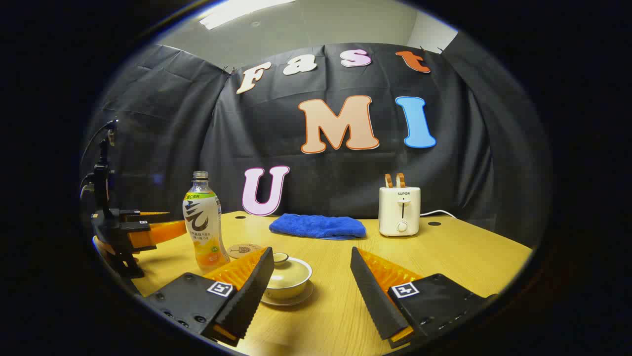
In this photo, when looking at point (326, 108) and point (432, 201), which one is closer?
point (432, 201)

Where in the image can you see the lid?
(281, 257)

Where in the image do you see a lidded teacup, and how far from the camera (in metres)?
(286, 277), 0.153 metres

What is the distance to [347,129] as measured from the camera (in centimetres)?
72.0

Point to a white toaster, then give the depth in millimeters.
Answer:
[399,210], 401 millimeters

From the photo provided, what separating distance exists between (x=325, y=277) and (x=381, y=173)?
22.52 inches

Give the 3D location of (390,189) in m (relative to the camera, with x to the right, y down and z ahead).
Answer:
(0.219, 0.023, 0.433)

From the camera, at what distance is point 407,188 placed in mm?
398

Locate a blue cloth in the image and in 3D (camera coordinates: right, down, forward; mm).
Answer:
(318,225), at (5, 169, 524)

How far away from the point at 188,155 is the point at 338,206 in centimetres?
112.9

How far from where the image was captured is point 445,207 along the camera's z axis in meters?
0.558

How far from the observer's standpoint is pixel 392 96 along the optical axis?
0.635m

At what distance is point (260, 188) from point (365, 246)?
69.1cm

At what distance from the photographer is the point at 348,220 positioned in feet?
1.703

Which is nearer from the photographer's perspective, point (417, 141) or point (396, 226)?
point (396, 226)

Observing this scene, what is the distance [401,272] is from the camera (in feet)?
0.287

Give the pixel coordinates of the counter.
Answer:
[444,257]

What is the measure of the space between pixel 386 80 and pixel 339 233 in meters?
0.898

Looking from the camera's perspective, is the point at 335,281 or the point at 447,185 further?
the point at 447,185

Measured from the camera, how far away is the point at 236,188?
2.983 ft

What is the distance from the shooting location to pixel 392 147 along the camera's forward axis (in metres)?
0.647

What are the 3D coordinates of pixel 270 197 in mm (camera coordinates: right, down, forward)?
(-252, 95, 834)
